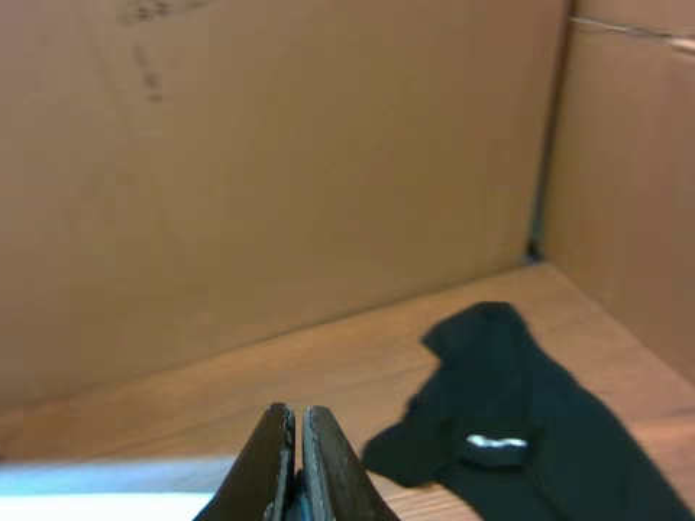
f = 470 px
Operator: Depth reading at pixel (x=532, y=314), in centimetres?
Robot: 89.7 cm
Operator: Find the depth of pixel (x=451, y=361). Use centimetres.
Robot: 82.4 cm
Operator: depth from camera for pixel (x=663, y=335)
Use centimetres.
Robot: 76.9 cm
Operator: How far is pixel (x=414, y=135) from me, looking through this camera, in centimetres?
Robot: 76.6 cm
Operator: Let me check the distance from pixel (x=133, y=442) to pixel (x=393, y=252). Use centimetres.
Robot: 57.5 cm
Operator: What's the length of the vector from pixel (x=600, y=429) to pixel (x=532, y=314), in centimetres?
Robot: 24.6 cm
